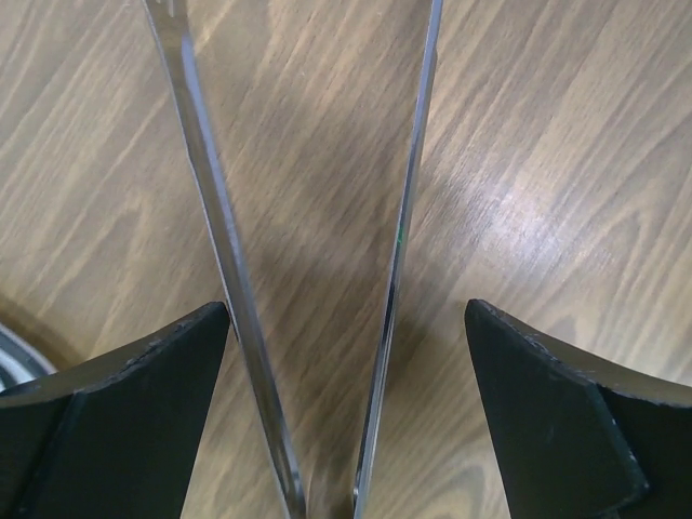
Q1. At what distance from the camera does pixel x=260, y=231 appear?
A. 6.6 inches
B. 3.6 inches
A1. A.

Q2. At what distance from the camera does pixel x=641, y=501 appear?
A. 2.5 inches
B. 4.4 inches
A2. A.

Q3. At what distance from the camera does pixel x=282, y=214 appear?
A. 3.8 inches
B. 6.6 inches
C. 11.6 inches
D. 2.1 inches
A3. B.

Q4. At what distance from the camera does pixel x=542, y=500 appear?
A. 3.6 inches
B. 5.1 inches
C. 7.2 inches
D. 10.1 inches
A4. A.

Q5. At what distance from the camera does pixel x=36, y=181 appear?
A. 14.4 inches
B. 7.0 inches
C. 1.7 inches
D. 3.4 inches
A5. B.

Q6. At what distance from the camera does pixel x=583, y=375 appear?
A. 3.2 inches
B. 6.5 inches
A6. A.

